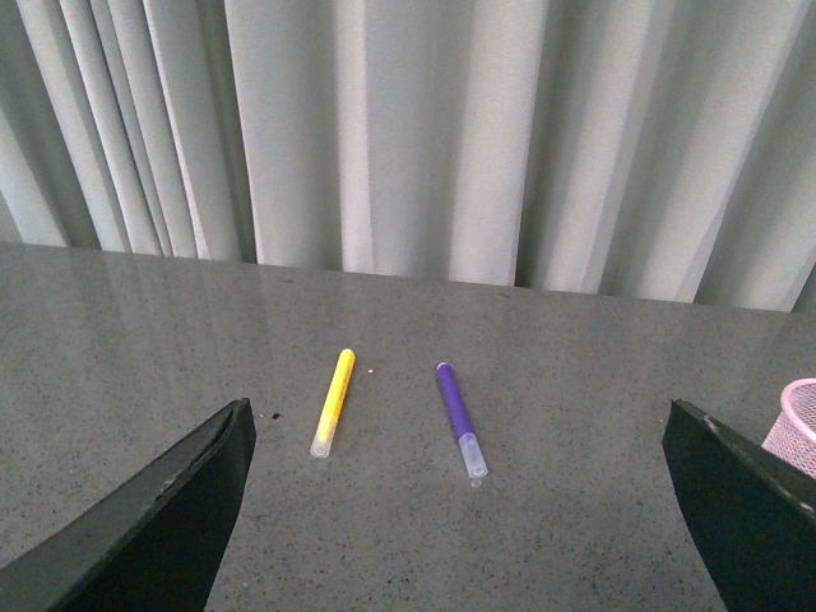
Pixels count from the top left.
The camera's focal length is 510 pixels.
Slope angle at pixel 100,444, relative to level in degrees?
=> 0 deg
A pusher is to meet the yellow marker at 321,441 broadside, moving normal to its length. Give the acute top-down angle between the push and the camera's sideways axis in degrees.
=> 4 deg
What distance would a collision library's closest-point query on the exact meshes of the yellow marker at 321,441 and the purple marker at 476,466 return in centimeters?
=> 8 cm
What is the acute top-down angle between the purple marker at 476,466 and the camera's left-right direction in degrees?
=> 80 deg
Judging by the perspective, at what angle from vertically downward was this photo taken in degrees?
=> 60 deg
